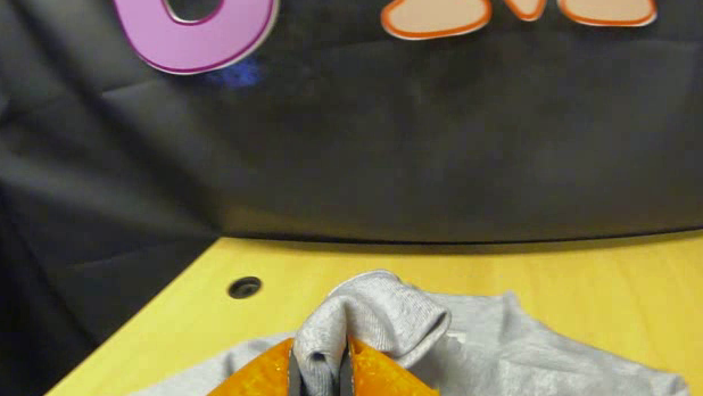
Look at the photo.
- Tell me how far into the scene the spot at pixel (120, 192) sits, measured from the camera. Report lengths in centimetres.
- The camera is 57.9 centimetres from the spot at pixel (120, 192).
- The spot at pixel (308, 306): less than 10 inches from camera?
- No.
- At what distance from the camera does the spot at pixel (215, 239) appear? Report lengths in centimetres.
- Maybe 65.7 centimetres.
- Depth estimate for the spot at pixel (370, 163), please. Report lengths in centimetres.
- Somewhere near 50.9 centimetres.
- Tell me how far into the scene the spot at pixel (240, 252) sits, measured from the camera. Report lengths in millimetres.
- Its depth is about 614 millimetres.
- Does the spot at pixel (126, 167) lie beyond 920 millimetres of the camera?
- No.
